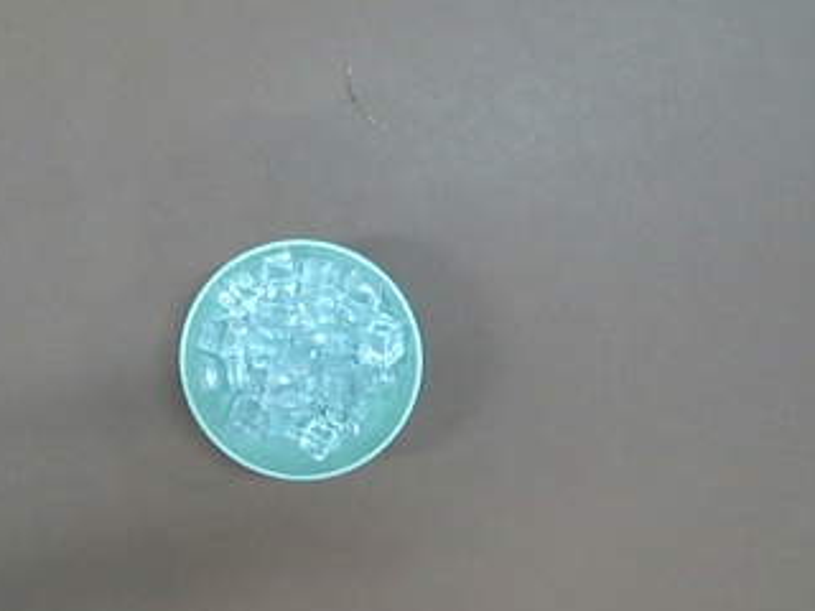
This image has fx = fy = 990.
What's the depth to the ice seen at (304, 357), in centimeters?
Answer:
56.6
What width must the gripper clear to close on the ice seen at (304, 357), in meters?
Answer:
0.115
